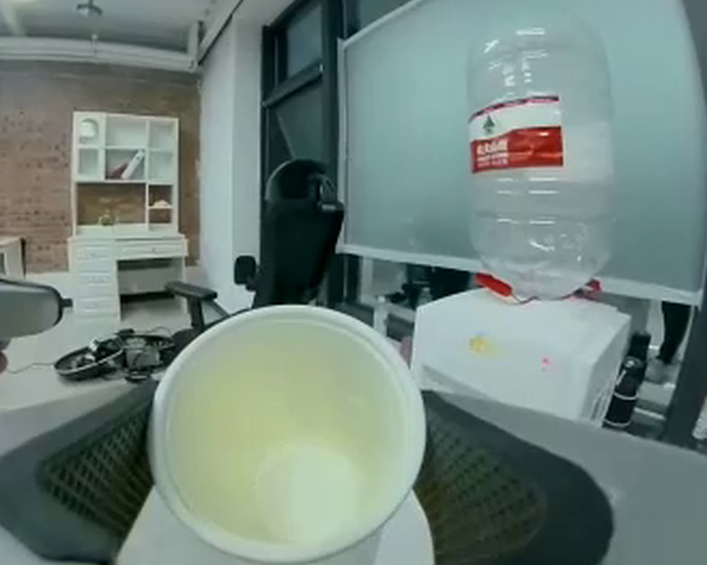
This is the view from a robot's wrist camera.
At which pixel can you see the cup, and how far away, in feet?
(289, 432), 0.3 ft
